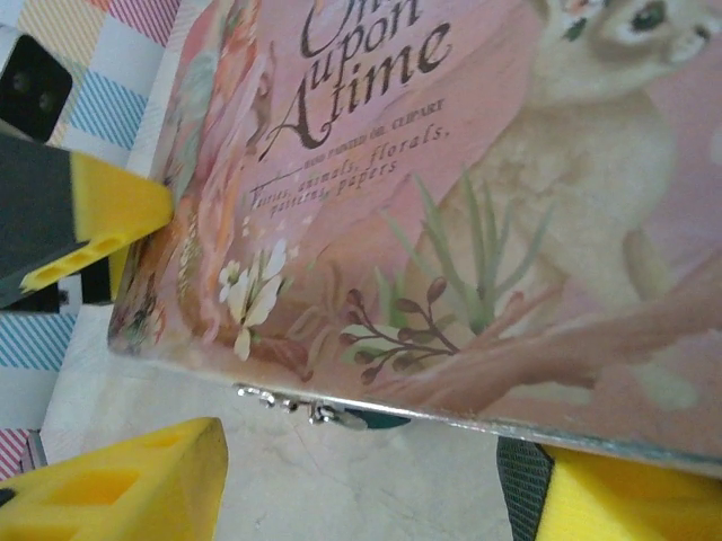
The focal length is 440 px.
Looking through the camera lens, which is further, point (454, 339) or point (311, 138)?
point (311, 138)

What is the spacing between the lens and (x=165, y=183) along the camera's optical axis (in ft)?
0.656

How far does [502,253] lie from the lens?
0.228 ft

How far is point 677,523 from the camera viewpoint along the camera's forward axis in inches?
2.31

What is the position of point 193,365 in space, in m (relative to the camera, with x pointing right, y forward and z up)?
(-0.050, 0.135, -0.029)

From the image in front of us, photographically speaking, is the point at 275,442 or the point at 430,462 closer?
the point at 430,462

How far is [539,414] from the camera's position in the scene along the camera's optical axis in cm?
6.0

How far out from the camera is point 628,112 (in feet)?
0.200

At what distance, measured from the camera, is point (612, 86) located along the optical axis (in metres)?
0.063

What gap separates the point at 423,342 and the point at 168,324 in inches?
4.45

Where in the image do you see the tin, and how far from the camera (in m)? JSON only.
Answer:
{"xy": [452, 168], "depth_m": 0.080}

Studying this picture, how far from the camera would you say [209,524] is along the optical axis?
0.085m

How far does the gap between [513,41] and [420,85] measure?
21 millimetres

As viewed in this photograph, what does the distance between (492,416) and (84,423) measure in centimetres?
53.1

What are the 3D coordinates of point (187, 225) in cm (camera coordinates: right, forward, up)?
(-6.4, 16.9, 1.8)

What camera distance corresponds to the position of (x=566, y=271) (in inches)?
2.45

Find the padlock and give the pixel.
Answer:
(379,420)

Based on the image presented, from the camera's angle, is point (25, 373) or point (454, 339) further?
point (25, 373)

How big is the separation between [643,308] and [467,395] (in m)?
0.027
